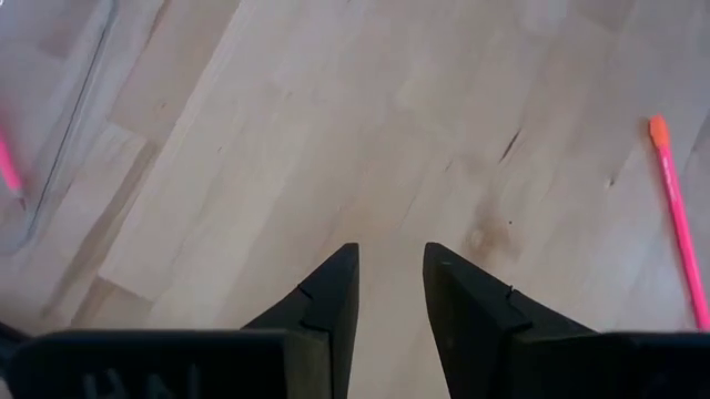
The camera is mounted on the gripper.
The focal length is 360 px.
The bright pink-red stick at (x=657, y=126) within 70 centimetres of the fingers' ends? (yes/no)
Yes.
